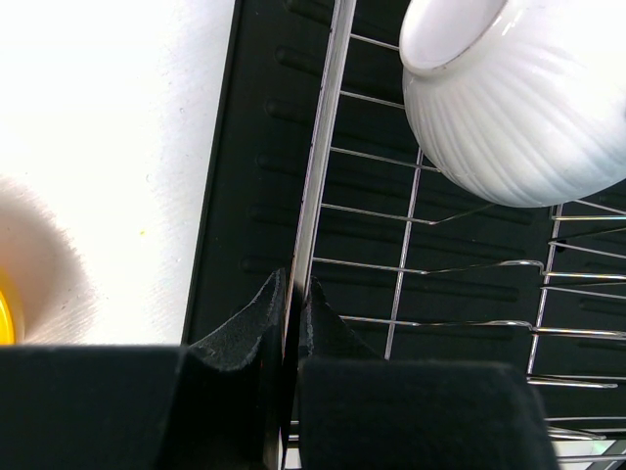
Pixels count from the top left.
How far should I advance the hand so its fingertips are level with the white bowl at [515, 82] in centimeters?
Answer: ~4.8 cm
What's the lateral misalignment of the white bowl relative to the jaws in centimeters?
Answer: Right: 7.8 cm
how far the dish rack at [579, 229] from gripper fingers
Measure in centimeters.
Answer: ~25.6 cm
